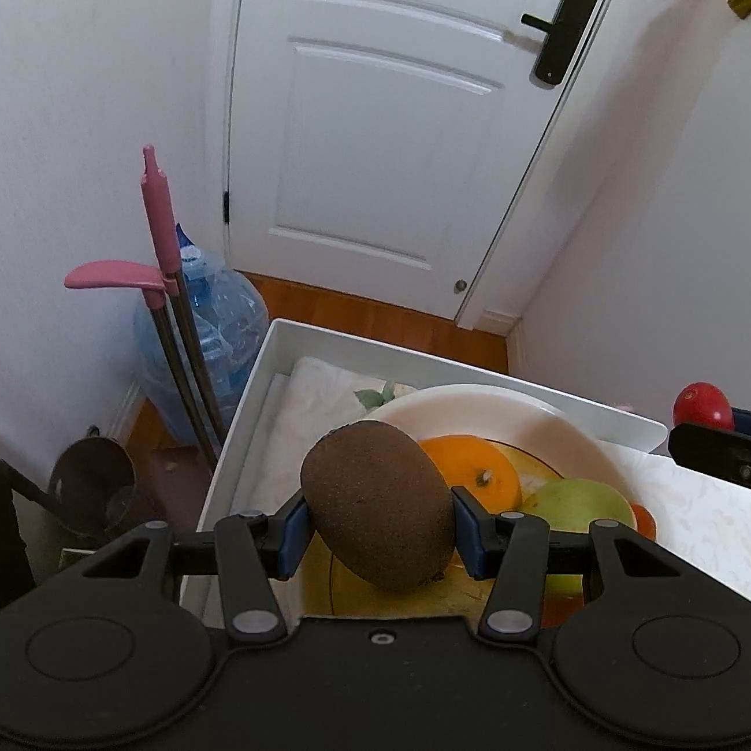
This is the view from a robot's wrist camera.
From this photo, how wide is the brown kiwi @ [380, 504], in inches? 1.7 inches, roughly.
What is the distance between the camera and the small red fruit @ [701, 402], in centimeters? 13.8 centimeters from the camera.
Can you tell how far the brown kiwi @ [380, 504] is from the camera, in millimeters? Roughly 127 millimeters from the viewpoint.
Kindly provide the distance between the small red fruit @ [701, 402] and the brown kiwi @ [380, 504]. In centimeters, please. It's about 13.2 centimeters.
